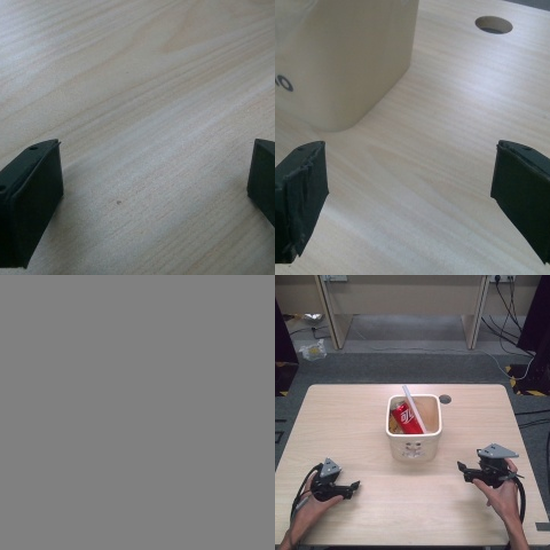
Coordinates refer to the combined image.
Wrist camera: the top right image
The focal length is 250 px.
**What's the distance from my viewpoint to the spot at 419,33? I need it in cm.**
The spot at 419,33 sits about 32.3 cm away.

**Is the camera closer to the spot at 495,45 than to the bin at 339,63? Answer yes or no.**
no

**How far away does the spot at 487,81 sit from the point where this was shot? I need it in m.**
Its depth is about 0.272 m.

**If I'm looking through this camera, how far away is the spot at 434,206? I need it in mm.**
It's roughly 182 mm from the lens.

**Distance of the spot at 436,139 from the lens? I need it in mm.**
Approximately 219 mm.

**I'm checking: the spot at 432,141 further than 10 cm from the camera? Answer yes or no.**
yes

